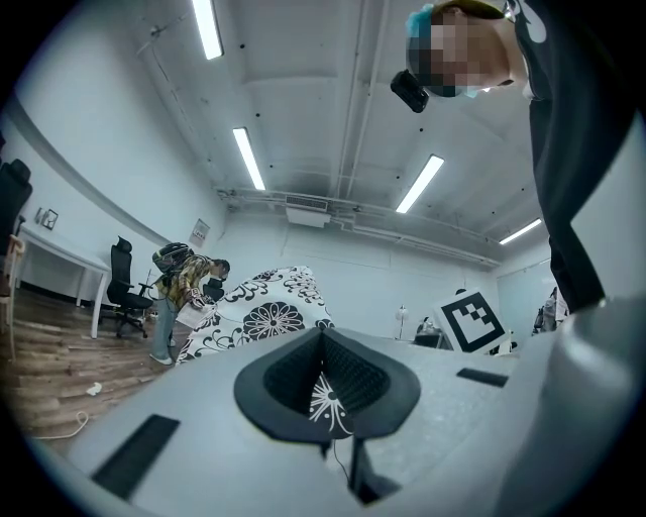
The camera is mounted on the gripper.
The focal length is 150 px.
Query: What's the range from the camera to the surface at (442, 181)? In m, please.
Result: Approx. 2.55 meters.
Query: Check which of the surface at (420, 131) and the surface at (414, 296) is farther from the camera.
Result: The surface at (414, 296).
Query: Tell me the distance from the viewpoint to the surface at (217, 243). In m, please.
Result: Approx. 3.58 meters.
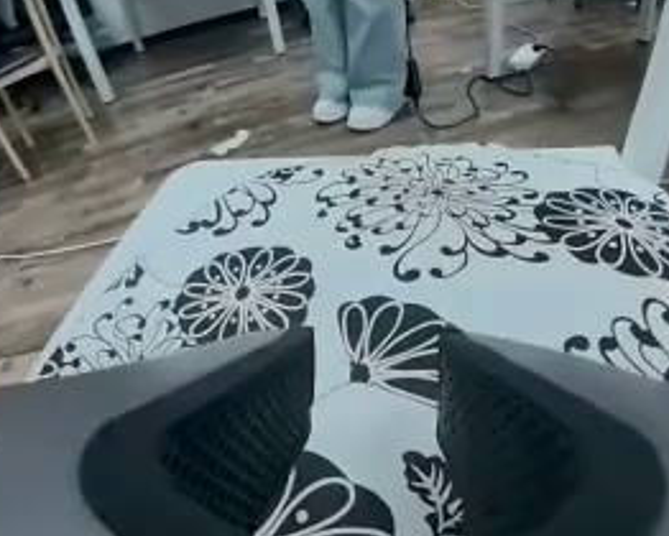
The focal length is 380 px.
Query: What's the range from the camera to the surface at (486, 54)? In m, please.
Result: Approx. 1.14 meters.
Query: Check which of the surface at (105, 3) and the surface at (300, 121) is farther from the camera.
Result: The surface at (105, 3).
Query: Tell me the distance from the viewpoint to the surface at (113, 88). In m, please.
Result: Approx. 1.78 meters.
